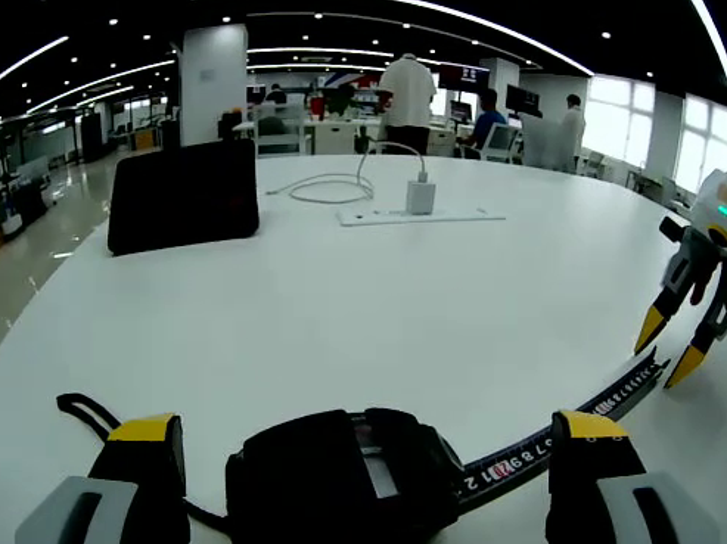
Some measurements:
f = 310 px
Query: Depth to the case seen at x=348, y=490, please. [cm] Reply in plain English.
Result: In this image, the depth of the case seen at x=348, y=490 is roughly 6.7 centimeters.
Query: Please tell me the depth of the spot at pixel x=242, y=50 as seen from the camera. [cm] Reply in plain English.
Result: The spot at pixel x=242, y=50 has a depth from the camera of 413.3 centimeters.
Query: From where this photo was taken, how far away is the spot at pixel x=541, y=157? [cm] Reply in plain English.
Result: In camera coordinates, the spot at pixel x=541, y=157 has a depth of 136.5 centimeters.
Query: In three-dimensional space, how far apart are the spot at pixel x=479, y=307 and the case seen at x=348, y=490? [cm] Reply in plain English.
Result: The distance from the spot at pixel x=479, y=307 to the case seen at x=348, y=490 is 24.2 centimeters.
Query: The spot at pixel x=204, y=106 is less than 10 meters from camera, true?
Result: yep
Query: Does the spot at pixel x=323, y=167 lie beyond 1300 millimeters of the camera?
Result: nope
